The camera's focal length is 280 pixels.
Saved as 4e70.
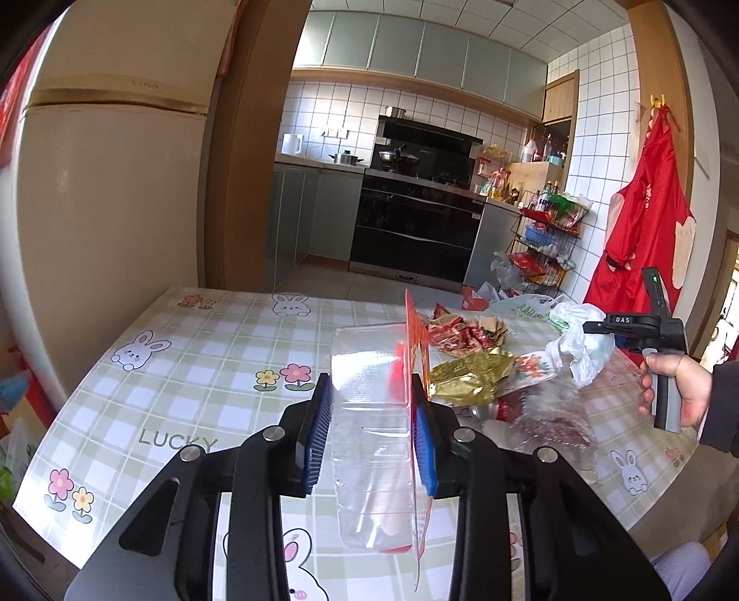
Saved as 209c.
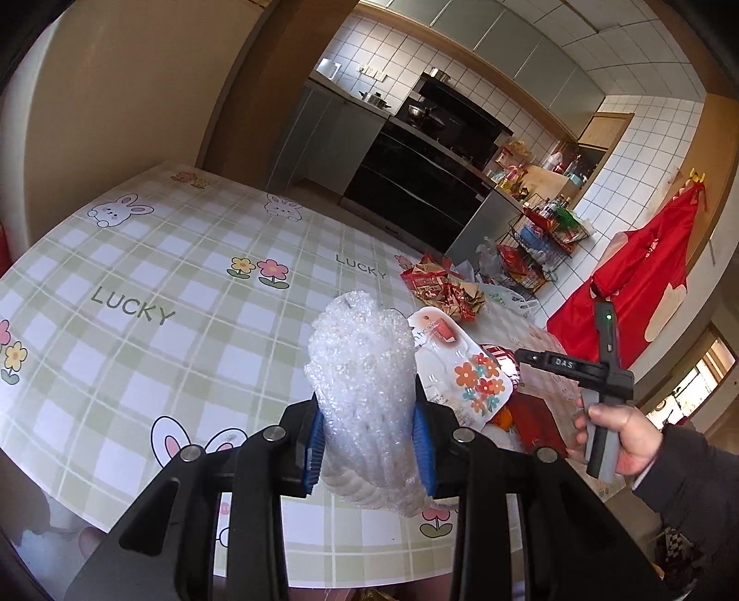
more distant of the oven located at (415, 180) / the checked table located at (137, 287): the oven
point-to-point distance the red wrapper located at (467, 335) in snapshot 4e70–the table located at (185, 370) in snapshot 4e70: 42.1 cm
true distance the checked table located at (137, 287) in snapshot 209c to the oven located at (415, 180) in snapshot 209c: 198.1 cm
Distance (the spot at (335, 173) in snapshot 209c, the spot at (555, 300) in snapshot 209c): 171.5 cm
